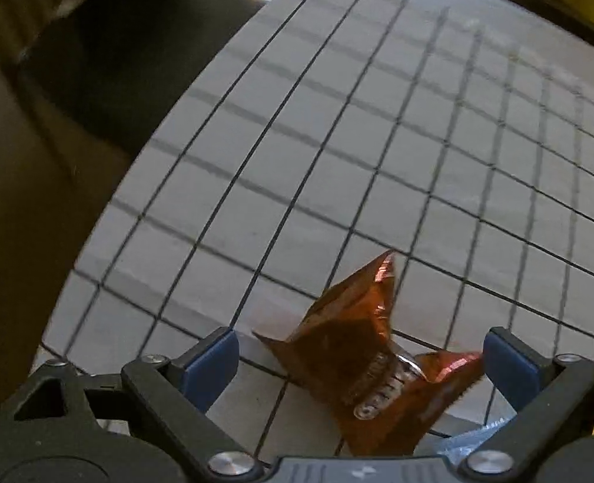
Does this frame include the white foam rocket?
no
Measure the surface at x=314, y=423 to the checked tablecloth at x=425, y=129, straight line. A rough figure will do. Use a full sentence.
The surface at x=314, y=423 and the checked tablecloth at x=425, y=129 are 8 in apart.
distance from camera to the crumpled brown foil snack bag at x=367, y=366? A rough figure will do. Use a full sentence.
From the viewpoint of this photo, the crumpled brown foil snack bag at x=367, y=366 is 7 in away.
